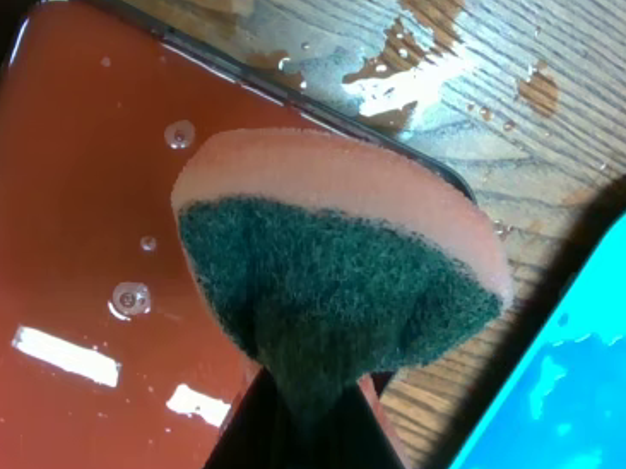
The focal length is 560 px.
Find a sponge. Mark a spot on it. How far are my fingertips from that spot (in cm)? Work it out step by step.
Where the fingertips would meet: at (297, 395), depth ≈ 9.5 cm
Sponge: at (342, 274), depth ≈ 7.5 cm
Forward = object depth - fingertip depth = 7.5 - 9.5 = -2.0 cm
Right of the fingertips ≈ 0.6 cm
Down from the fingertips ≈ -2.3 cm
Distance = √(forward² + right² + down²) = √((-2.0)² + 0.6² + (-2.3)²) = 3.1 cm
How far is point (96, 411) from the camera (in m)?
0.247
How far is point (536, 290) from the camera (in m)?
0.252
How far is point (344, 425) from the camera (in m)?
0.071
